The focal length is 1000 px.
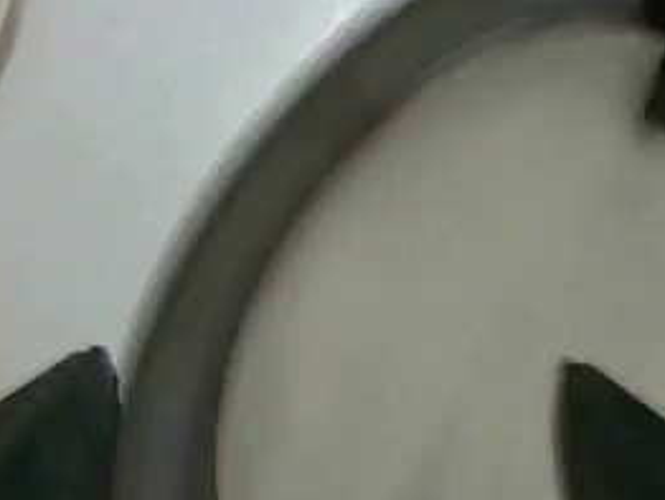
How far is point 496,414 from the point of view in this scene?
0.776ft

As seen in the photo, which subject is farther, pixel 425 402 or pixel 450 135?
pixel 425 402

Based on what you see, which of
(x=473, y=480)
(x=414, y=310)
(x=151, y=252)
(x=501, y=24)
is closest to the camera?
(x=501, y=24)

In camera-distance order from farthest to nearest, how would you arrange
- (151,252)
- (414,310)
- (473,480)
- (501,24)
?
(151,252)
(473,480)
(414,310)
(501,24)

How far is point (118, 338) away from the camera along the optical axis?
41.2 centimetres

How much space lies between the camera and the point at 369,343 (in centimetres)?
20.6

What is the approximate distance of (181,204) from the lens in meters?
0.42

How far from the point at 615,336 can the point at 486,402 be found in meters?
0.04

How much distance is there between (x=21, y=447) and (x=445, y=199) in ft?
0.38

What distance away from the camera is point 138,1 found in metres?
0.42

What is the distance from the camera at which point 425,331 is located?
0.21m

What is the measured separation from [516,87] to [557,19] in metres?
0.02

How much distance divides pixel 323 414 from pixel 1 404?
3.56 inches

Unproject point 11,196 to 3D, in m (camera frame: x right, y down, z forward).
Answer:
(-0.131, -0.022, 0.414)

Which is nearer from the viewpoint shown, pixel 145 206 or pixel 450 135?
pixel 450 135

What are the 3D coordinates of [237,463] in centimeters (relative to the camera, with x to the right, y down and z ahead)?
(-1.8, 4.1, 19.0)

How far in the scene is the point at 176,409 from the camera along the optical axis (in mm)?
173

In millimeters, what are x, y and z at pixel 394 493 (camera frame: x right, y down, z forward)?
(14, 55, 222)

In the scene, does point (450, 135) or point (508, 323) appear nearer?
point (450, 135)

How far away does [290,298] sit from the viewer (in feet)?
0.61

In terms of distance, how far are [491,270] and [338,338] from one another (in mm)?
42

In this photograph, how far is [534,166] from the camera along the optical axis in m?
0.21

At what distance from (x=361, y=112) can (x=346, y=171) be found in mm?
12
